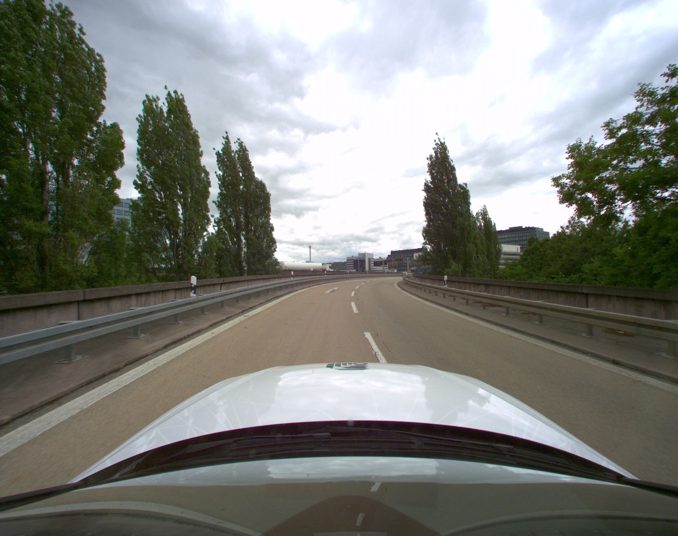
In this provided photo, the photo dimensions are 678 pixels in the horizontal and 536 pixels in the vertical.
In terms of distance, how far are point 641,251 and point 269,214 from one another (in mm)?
31964

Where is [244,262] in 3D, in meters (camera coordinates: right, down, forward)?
(-12.70, -0.47, 32.51)

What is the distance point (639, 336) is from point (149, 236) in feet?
91.7

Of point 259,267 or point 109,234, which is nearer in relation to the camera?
point 109,234

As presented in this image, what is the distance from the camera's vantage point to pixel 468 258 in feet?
88.2

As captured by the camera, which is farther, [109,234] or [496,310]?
[109,234]

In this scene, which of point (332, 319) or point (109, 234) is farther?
point (109, 234)

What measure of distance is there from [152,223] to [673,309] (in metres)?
28.6

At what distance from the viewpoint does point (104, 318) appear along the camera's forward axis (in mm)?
4653

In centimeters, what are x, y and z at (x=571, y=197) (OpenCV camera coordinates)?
(850, -254, 947)

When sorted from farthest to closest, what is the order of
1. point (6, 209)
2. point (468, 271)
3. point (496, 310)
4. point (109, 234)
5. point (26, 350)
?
point (468, 271) → point (109, 234) → point (6, 209) → point (496, 310) → point (26, 350)

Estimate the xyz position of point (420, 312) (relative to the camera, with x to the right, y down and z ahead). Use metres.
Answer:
(2.83, 1.69, 9.38)

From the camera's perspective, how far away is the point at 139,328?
19.6 feet

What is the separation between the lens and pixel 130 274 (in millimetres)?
17663

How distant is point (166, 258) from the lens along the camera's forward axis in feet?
68.5

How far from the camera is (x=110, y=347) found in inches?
182

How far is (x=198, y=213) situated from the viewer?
894 inches

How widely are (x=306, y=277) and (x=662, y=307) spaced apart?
21.1m

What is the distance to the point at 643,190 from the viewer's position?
259 inches

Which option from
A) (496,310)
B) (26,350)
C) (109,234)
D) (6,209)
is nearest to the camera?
(26,350)

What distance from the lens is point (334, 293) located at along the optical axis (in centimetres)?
1613

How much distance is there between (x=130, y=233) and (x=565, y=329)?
2648 cm

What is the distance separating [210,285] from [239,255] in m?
20.0
